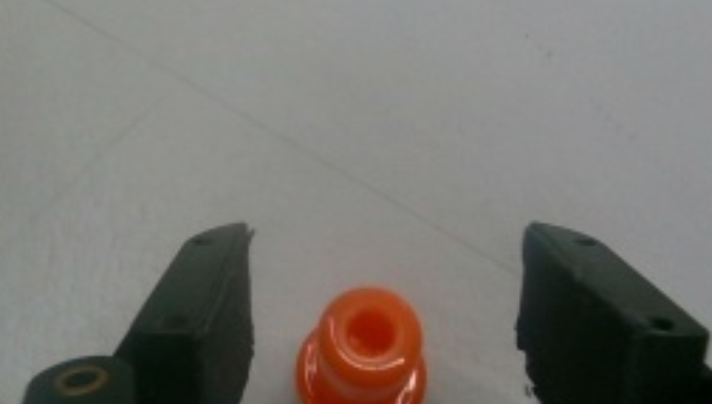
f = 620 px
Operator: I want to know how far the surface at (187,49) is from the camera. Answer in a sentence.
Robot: The surface at (187,49) has a depth from the camera of 18.1 centimeters.
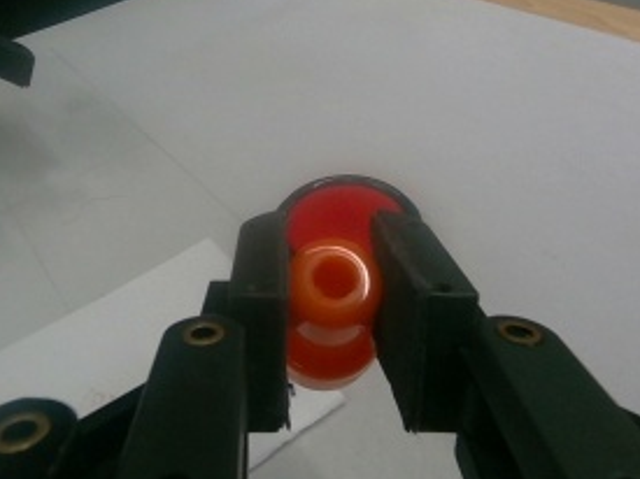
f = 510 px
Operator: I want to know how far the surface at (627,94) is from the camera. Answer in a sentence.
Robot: The surface at (627,94) has a depth from the camera of 31.4 centimeters.
